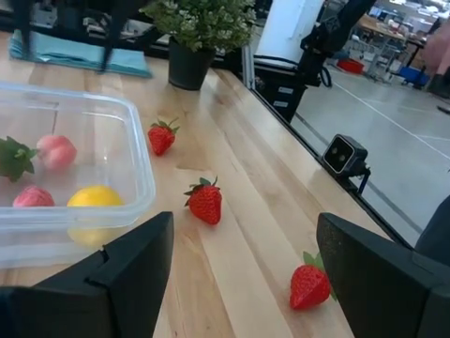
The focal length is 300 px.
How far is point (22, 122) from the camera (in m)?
0.299
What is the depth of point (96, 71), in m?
0.529
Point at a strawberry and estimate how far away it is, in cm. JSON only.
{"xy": [8, 156], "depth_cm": 26.3}
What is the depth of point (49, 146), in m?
0.289
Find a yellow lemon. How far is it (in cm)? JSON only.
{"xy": [95, 196], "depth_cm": 22.5}
